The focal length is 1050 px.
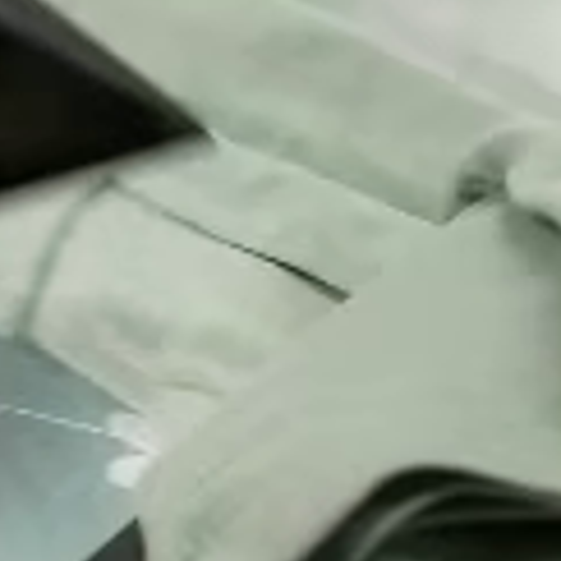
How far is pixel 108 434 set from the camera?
443 mm

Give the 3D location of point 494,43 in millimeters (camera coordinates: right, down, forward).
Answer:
(70, -79, 365)

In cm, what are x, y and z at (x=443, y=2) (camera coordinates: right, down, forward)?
(5.5, -9.4, 37.1)

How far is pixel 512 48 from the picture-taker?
1.190 ft

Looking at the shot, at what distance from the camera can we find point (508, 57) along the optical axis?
14.31 inches

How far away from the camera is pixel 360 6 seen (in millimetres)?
383

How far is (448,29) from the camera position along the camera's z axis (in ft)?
1.218

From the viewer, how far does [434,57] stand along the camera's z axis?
37.4cm

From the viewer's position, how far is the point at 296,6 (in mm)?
391

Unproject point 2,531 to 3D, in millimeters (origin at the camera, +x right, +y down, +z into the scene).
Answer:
(-129, 116, 474)

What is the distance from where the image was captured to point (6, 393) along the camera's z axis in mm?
469

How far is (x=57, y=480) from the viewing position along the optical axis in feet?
1.501
